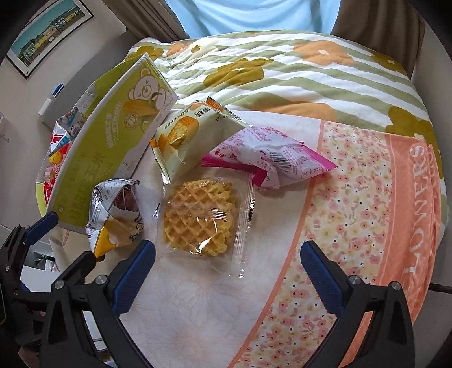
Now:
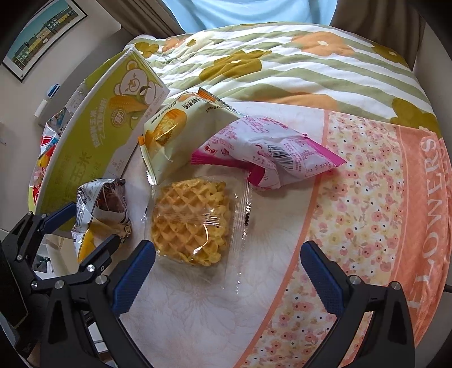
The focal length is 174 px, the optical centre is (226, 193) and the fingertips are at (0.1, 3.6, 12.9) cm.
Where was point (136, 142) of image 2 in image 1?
[146, 144]
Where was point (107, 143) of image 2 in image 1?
[120, 144]
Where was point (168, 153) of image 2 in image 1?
[181, 156]
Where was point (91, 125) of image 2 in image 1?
[106, 127]
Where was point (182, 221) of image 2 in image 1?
[193, 216]
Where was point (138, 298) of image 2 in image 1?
[145, 291]
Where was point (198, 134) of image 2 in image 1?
[208, 140]
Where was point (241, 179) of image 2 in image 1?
[246, 180]
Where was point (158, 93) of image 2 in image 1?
[167, 99]
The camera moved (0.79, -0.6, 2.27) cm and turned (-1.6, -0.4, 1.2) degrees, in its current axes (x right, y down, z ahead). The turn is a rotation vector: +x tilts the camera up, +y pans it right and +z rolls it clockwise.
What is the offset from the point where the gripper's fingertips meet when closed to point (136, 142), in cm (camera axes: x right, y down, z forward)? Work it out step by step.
Match in image 1: (146, 144)
Lens distortion: too large to triangulate
Estimated depth ≈ 23.9 cm
Right of the camera ≈ -14.2 cm
Down from the camera ≈ -8.0 cm
From the fingertips = (right, down, depth) − fingertips = (-14.2, -8.0, 23.9) − (0.1, 3.6, 12.9) = (-14.3, -11.6, 11.0) cm
Between the fingers? no
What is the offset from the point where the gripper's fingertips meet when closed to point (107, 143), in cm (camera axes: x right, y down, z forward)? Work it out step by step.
Match in image 1: (120, 144)
Lens distortion: too large to triangulate
Estimated depth ≈ 19.0 cm
Right of the camera ≈ -16.3 cm
Down from the camera ≈ -6.7 cm
From the fingertips = (right, down, depth) − fingertips = (-16.3, -6.7, 19.0) − (0.1, 3.6, 12.9) = (-16.4, -10.3, 6.1) cm
Between the fingers? no
